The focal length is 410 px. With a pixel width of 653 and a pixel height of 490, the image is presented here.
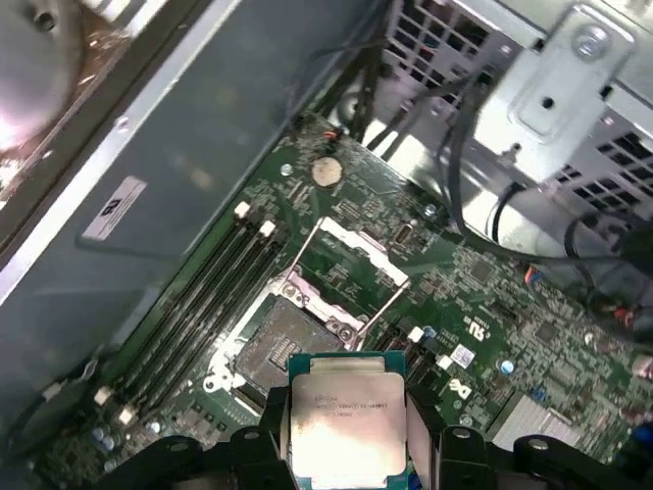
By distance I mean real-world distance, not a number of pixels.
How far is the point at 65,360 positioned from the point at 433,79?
28.3 cm

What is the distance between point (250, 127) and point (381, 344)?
0.512ft

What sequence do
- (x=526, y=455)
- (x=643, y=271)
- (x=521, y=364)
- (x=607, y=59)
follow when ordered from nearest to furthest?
(x=526, y=455), (x=607, y=59), (x=643, y=271), (x=521, y=364)

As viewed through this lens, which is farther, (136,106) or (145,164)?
(145,164)

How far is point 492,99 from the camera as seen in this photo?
7.65 inches

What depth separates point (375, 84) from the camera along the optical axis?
0.941ft

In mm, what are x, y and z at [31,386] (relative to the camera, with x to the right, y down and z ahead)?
(-150, 70, 205)

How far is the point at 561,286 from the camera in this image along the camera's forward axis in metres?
0.278

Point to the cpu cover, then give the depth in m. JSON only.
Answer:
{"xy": [356, 239], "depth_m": 0.273}

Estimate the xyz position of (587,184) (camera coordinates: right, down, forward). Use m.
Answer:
(0.171, -0.042, 0.261)

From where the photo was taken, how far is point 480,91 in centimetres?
21.1

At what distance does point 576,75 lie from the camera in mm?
195

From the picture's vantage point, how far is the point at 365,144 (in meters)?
0.293

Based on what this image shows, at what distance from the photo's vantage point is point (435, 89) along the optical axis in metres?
0.276

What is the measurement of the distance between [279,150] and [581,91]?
0.177 meters

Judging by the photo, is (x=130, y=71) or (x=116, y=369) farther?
(x=116, y=369)

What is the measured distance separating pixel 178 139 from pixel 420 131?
0.608 ft

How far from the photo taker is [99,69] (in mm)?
299
